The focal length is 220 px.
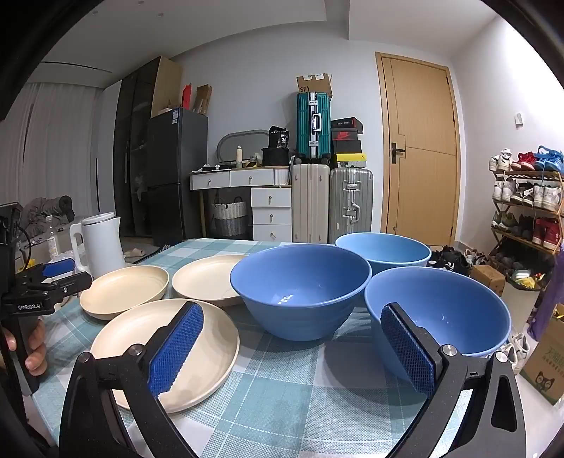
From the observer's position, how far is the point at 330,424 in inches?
5.78

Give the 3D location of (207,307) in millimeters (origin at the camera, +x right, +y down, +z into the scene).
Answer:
(-125, 96, 292)

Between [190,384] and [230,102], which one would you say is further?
[230,102]

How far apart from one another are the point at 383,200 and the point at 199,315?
2.590m

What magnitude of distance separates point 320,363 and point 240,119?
2693 mm

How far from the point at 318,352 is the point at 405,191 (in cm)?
255.9

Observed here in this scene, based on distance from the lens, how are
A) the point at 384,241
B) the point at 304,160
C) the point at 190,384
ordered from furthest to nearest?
the point at 304,160, the point at 384,241, the point at 190,384

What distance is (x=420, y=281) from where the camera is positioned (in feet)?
0.879

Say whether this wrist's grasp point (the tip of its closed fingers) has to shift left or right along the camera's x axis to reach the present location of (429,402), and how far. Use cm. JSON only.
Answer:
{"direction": "right", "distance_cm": 4.1}

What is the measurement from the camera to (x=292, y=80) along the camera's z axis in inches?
80.63

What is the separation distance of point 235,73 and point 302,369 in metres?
3.070

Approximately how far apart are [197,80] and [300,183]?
2.227 metres

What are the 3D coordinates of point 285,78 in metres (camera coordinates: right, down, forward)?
(-0.076, -1.962, 2.047)

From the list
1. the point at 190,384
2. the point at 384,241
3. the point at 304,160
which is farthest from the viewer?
the point at 304,160

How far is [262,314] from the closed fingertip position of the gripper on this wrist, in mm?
105

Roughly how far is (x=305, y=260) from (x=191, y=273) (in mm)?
253

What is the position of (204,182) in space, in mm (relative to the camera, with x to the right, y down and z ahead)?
(-882, -609, 2016)

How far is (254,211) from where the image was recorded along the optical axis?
2.045 meters

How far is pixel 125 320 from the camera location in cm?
24.1

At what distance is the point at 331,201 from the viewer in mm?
1863

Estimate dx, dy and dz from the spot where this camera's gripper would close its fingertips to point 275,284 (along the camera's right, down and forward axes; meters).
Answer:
(-0.028, 0.033, 0.219)

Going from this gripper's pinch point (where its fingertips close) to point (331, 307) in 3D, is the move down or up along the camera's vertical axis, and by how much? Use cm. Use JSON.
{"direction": "down", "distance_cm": 2.9}

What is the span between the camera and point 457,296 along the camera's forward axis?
227mm

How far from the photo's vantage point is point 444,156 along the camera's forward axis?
2.079m

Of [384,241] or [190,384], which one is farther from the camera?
[384,241]

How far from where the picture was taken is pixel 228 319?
267 mm

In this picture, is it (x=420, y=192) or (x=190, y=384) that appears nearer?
(x=190, y=384)
